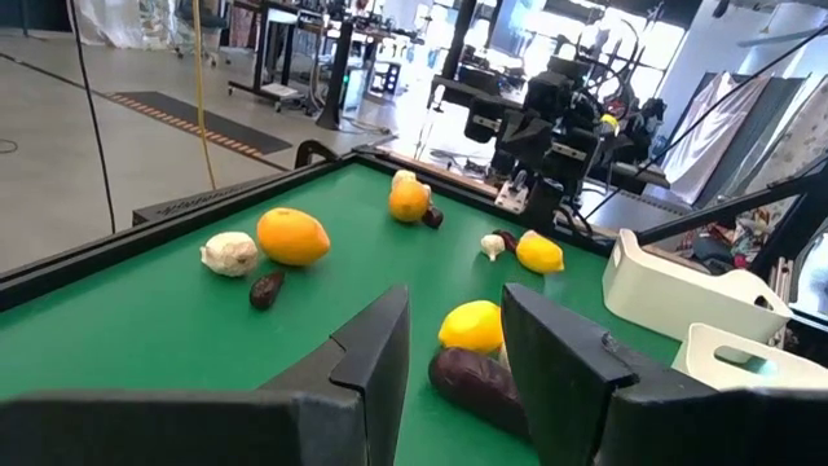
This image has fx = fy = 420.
Q: Would nudging the garlic bulb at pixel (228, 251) a little to the right in the camera's view make the gap between the garlic bulb and the gripper smaller or larger? Return JSON.
A: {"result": "smaller"}
Q: If this image were spun half a turn, would the gripper appear right of the garlic bulb? Return JSON.
A: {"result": "no"}
